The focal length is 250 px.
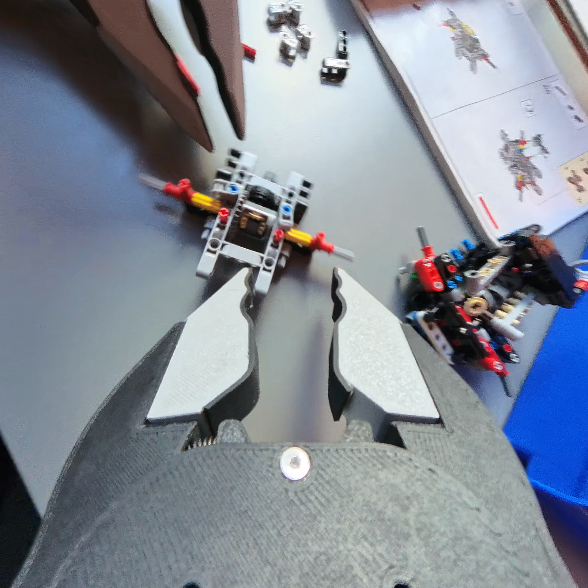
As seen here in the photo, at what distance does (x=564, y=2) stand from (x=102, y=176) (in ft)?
1.692

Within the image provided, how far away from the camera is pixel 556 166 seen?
0.233m

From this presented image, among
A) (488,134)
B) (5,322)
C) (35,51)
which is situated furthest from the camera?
(488,134)

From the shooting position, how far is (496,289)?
163 millimetres

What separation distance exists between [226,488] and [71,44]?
0.847 feet

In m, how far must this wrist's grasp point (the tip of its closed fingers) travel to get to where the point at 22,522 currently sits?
0.260

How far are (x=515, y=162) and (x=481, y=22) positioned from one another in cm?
14.6

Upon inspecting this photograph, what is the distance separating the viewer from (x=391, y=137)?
201 millimetres

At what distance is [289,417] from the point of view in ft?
0.499

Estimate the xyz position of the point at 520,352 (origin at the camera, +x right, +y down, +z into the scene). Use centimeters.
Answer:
(18.2, 4.7, 19.8)

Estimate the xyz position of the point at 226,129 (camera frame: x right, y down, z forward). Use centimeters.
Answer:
(-4.7, -11.4, 17.1)

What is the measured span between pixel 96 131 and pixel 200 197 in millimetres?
81

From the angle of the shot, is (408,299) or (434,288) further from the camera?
(408,299)

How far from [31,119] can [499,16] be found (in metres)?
0.411

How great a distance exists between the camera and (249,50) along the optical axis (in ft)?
0.589

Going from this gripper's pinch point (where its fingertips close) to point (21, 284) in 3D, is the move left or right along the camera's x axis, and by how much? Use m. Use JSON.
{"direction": "left", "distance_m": 0.146}

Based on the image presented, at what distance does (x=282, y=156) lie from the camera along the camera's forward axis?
0.178 metres

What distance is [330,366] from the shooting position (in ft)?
0.269

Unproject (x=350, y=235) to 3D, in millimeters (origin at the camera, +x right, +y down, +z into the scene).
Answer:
(41, -43, 180)

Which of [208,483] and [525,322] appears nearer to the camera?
[208,483]

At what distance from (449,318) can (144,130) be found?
0.745 ft

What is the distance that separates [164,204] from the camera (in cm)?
15.5

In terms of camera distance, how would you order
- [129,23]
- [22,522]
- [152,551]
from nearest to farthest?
[152,551], [129,23], [22,522]

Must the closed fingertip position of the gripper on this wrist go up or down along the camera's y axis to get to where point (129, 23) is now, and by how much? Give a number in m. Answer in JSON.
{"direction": "up", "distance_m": 0.104}

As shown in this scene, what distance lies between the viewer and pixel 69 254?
0.139 m

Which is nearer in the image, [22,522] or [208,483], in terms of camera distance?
[208,483]

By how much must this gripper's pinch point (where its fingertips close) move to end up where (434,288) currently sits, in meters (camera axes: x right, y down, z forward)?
(0.090, 0.011, 0.004)
